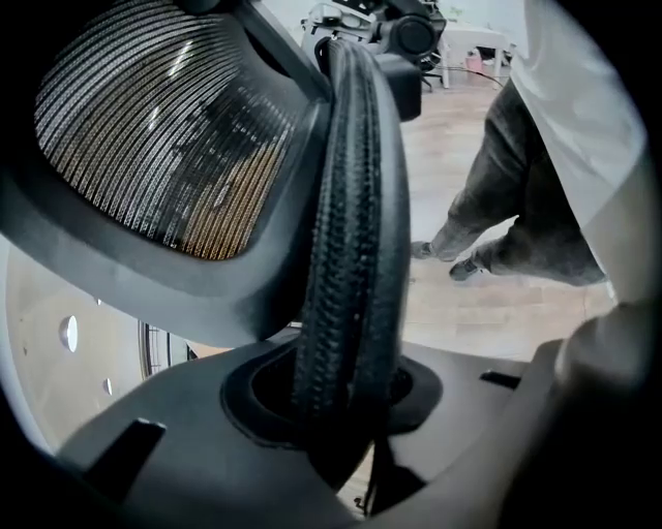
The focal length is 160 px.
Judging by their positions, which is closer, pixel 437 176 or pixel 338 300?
pixel 338 300

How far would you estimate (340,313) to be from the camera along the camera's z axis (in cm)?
9.6

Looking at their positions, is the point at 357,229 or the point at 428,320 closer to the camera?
the point at 357,229

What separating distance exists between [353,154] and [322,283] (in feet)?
0.30

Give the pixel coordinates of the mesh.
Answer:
[154,145]

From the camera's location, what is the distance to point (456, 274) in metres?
0.79

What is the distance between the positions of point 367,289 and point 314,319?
3.9 centimetres

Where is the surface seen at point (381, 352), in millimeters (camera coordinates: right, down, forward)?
(35, 62, 93)

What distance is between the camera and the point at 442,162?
3.128 ft

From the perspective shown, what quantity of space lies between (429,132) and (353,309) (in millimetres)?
1783

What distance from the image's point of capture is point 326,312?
9.6cm

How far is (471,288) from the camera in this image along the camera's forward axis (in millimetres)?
772

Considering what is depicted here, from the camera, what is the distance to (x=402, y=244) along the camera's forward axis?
0.313 ft

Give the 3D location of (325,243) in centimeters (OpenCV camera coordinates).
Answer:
(-0.3, -1.1, 9.8)

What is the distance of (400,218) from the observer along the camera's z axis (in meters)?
0.10

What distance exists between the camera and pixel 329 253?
97 mm

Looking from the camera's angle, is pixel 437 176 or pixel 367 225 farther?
pixel 437 176

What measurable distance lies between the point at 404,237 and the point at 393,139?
0.08 m
